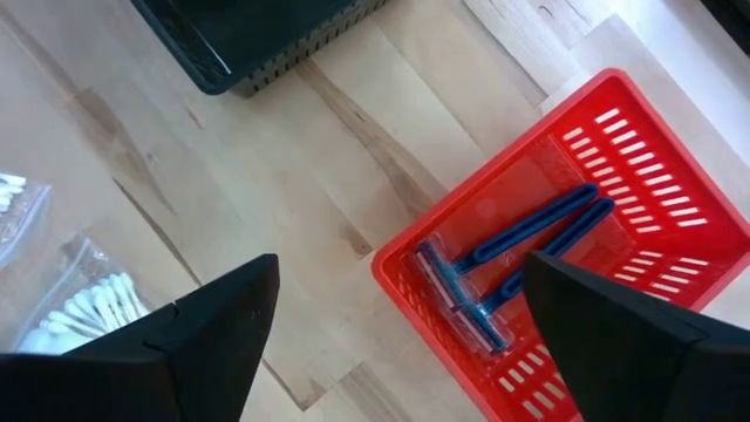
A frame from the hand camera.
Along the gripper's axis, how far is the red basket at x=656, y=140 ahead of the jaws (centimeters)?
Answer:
8.7 cm
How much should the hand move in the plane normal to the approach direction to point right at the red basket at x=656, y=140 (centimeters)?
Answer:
12.5 cm to the right; 2.3 cm up
